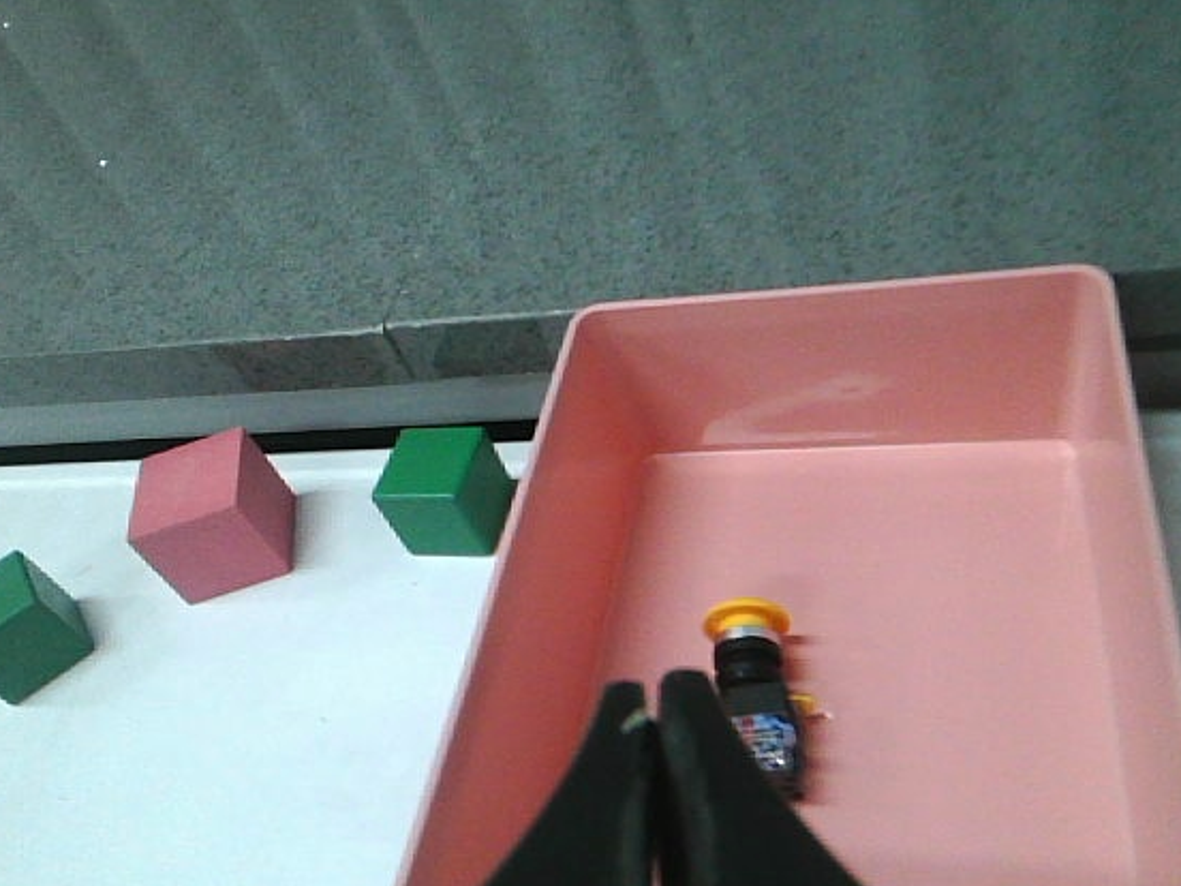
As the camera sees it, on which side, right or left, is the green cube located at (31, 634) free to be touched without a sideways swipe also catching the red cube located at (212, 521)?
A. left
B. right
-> A.
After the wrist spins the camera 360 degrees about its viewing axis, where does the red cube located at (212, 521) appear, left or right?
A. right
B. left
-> B.
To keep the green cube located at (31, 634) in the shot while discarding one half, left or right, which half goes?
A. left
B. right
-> B.
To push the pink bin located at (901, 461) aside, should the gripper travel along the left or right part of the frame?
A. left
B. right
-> B.
